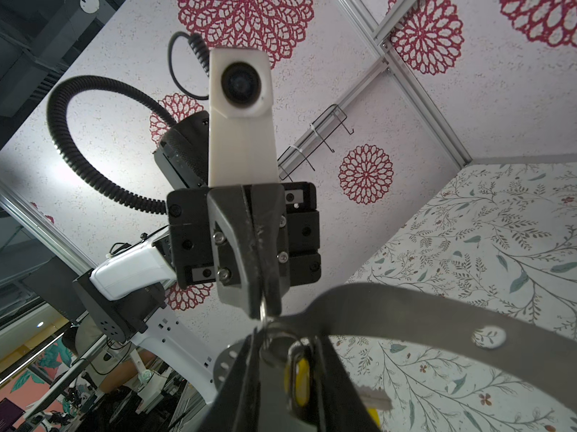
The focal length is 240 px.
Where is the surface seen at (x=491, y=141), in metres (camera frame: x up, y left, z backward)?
(0.178, -0.515, -0.609)

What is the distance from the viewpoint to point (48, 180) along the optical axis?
2.241 feet

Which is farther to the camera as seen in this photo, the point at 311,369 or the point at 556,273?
the point at 556,273

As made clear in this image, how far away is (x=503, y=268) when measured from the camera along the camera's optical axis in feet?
1.304

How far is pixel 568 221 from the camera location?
374 mm

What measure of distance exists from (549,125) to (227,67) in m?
0.653

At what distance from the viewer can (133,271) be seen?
12.36 inches

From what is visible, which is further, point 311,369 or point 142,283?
point 142,283

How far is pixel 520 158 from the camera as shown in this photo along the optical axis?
21.51 inches

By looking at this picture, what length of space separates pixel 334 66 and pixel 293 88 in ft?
0.429

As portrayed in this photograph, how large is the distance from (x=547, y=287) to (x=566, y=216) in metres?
0.131

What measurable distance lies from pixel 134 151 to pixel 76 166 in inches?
24.51

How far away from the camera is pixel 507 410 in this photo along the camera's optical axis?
279mm

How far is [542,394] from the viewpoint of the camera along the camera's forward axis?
0.268 meters

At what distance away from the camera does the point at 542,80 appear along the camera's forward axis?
43.0 cm

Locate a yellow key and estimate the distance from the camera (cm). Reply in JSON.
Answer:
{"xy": [298, 377], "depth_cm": 8.6}

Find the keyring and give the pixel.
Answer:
(431, 317)

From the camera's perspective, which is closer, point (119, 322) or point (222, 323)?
point (119, 322)

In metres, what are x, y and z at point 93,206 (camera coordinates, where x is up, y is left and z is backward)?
(0.027, 0.568, -0.703)
